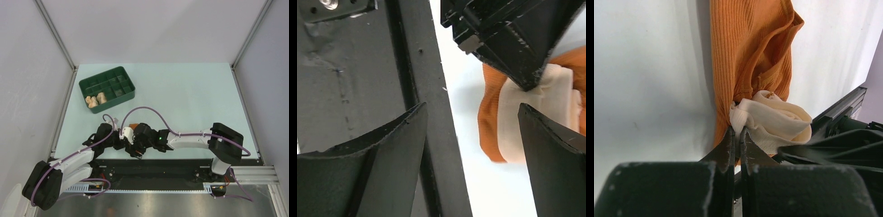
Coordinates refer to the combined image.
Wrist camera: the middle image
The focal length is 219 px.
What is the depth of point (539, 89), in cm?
17.2
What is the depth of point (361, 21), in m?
0.21
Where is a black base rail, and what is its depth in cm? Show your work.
Pixel: (421, 58)
Endpoints: (415, 84), (444, 78)
Span in pixels = √((444 − 415)² + (84 − 78)²) = 30 px
Actual span ≈ 3.0 cm
Depth = focal length × actual span / span in pixels = 219 × 3.0 / 30 = 21.9 cm
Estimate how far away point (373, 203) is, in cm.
7.2
